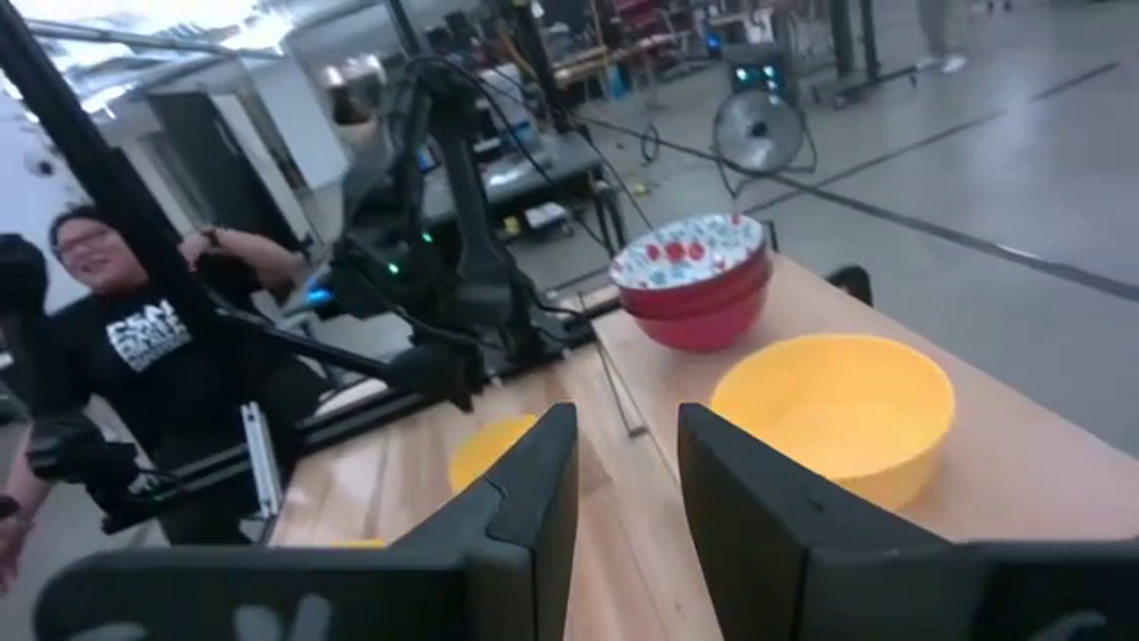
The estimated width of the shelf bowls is 0.11 meters.
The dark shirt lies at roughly 0.83 meters from the camera.
